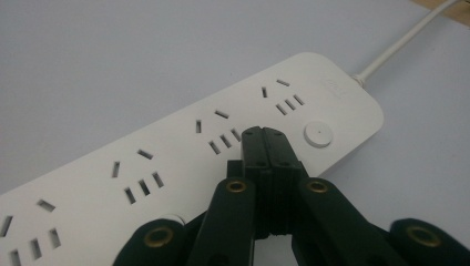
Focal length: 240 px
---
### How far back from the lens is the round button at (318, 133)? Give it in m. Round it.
0.12 metres

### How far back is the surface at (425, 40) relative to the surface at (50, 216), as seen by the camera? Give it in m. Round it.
0.12 metres

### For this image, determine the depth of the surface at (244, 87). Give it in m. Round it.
0.13 metres

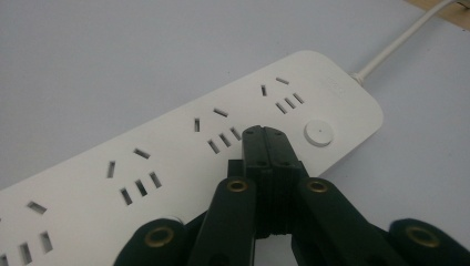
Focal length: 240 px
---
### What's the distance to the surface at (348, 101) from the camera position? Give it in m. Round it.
0.13 metres

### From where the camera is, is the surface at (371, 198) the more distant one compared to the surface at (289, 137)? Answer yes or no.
yes

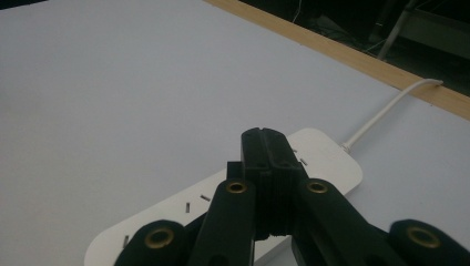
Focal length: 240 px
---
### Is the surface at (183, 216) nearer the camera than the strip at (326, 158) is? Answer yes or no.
yes

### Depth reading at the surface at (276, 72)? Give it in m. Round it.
0.33 metres

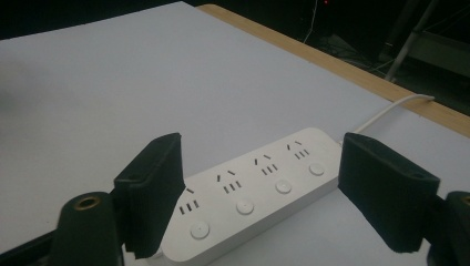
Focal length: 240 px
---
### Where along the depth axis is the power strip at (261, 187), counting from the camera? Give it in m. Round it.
0.22 metres

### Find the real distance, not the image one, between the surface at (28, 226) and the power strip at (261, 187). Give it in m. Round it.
0.21 metres

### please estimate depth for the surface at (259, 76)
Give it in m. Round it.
0.41 metres

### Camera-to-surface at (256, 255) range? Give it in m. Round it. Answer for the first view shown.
0.12 metres

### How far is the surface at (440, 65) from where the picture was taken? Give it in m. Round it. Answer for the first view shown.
0.20 metres

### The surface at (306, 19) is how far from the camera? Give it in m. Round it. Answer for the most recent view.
2.00 metres

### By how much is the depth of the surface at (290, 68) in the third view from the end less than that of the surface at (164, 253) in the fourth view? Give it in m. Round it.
0.04 metres

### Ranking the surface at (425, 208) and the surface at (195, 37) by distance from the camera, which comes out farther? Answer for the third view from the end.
the surface at (195, 37)

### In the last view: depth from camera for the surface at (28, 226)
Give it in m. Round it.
0.21 metres

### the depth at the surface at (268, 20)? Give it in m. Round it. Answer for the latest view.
1.79 metres

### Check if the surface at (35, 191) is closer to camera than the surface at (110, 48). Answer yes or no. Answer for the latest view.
yes

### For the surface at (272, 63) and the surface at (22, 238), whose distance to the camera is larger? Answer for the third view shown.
the surface at (272, 63)

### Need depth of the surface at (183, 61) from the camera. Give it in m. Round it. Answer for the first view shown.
0.18 metres

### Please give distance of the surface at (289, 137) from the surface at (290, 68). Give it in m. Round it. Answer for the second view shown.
0.05 metres

